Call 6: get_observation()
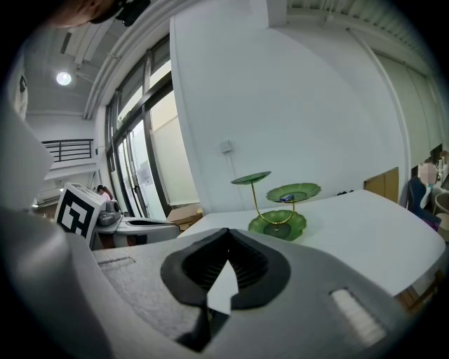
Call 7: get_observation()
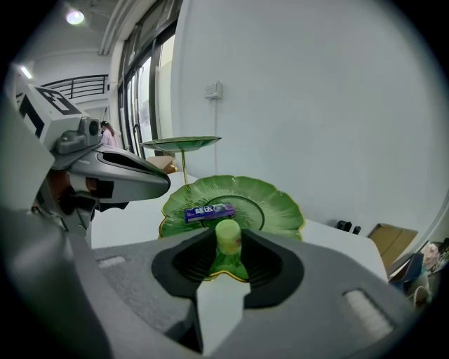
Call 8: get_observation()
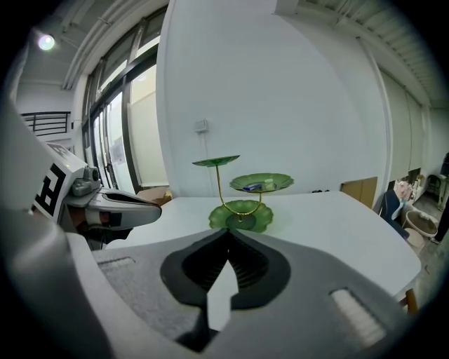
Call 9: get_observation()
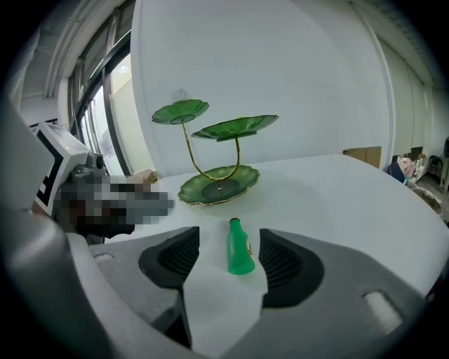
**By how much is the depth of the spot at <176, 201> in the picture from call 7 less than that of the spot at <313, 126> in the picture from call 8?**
0.406 m.

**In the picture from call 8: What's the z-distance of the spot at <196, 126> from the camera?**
Approx. 0.669 m.

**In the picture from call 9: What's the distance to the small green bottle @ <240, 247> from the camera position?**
Approx. 0.123 m.

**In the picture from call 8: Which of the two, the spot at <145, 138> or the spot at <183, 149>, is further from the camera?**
The spot at <145, 138>.

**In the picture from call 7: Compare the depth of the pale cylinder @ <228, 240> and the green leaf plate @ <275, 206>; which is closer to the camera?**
The pale cylinder.

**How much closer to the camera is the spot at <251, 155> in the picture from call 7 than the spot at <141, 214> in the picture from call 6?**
1.301 m.

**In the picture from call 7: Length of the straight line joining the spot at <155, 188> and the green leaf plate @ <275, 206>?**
Approx. 0.177 m.

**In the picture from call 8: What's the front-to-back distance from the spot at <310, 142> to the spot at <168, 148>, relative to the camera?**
Approx. 0.152 m.

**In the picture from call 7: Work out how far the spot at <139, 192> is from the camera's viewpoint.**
Approx. 0.091 m.

